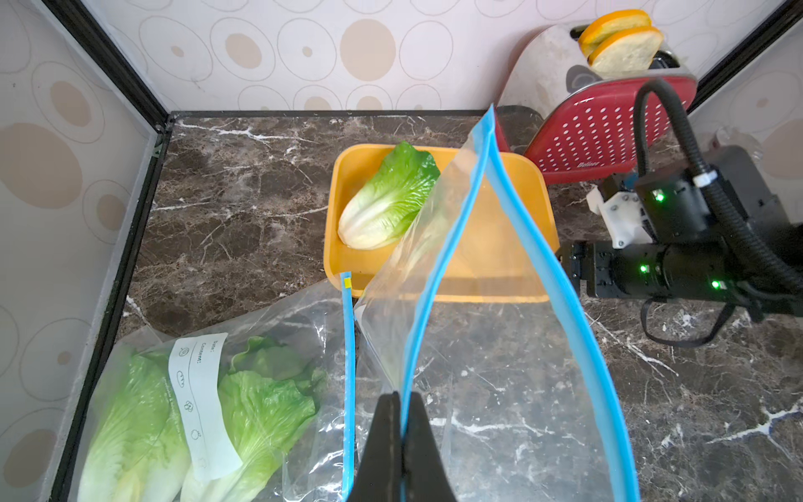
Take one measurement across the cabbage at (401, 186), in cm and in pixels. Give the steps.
True size ≈ 15.5 cm
Edge pixels: (352, 247), (429, 153)
Apparent size = √((429 - 352)² + (247 - 153)²) = 122 px
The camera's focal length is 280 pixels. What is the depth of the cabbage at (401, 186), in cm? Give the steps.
Distance from the camera = focal length · true size / apparent size = 280 · 15.5 / 122 = 35.6 cm
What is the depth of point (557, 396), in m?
0.407
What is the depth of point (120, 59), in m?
0.477
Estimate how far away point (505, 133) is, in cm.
55.4
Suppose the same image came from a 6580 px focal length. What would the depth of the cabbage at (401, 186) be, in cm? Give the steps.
Distance from the camera = focal length · true size / apparent size = 6580 · 15.5 / 122 = 836.0 cm
